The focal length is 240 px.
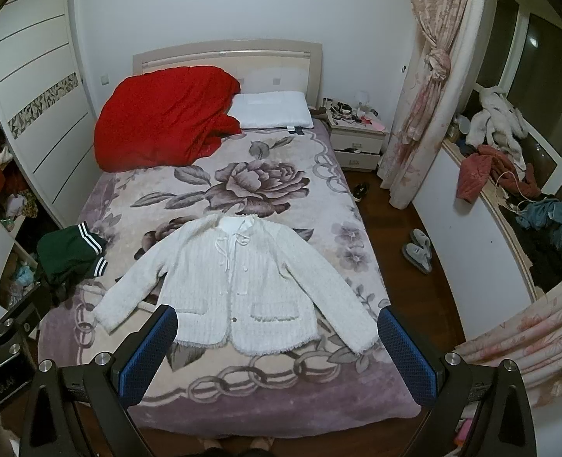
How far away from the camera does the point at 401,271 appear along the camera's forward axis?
139.2 cm

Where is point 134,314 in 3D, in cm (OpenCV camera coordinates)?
(-49.1, 28.4, 65.5)

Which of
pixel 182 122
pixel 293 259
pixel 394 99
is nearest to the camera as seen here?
pixel 293 259

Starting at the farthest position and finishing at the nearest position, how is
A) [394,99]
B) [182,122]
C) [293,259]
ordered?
[394,99] > [182,122] > [293,259]

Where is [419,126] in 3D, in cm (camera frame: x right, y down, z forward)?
(85.2, -63.5, 119.3)

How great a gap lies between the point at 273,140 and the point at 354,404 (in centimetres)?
134.3

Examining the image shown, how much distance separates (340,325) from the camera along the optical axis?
68.6 centimetres

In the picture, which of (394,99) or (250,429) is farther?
(394,99)

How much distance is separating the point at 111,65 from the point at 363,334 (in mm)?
2338

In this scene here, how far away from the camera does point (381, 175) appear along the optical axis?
6.062 feet

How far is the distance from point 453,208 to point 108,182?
205.7cm

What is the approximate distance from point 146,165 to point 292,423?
4.437ft

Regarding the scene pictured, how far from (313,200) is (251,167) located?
1.204ft

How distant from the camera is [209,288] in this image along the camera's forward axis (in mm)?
740

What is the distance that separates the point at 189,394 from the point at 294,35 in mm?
2001

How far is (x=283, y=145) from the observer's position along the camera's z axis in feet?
4.36

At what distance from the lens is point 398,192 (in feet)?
5.36

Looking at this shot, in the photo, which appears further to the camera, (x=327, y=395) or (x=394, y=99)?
(x=394, y=99)

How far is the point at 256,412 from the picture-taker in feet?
1.71

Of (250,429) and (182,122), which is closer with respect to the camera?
(250,429)

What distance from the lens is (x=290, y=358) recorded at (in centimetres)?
63.3

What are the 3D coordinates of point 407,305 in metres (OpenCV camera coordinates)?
(0.765, 0.459, 1.244)

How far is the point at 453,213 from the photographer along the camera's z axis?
3.944 ft
